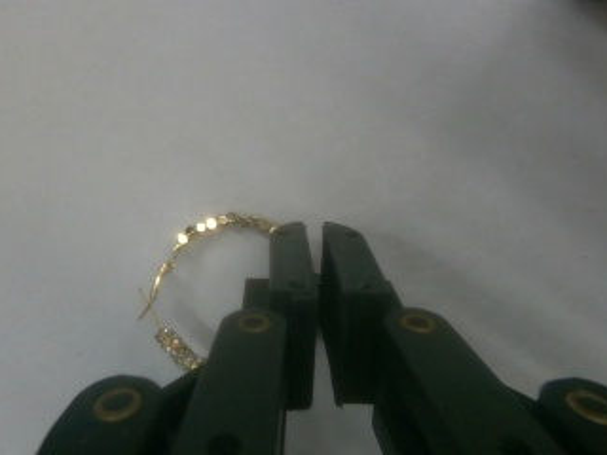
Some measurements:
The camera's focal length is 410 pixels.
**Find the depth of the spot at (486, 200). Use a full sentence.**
In this image, the depth of the spot at (486, 200) is roughly 4.9 inches.

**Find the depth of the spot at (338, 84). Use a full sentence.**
In this image, the depth of the spot at (338, 84) is roughly 5.1 inches.

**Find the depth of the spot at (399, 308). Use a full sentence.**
In this image, the depth of the spot at (399, 308) is roughly 2.9 inches.

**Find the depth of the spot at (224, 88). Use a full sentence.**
In this image, the depth of the spot at (224, 88) is roughly 5.0 inches.

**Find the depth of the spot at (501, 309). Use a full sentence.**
In this image, the depth of the spot at (501, 309) is roughly 4.7 inches.

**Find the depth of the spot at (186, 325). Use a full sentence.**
In this image, the depth of the spot at (186, 325) is roughly 4.4 inches.

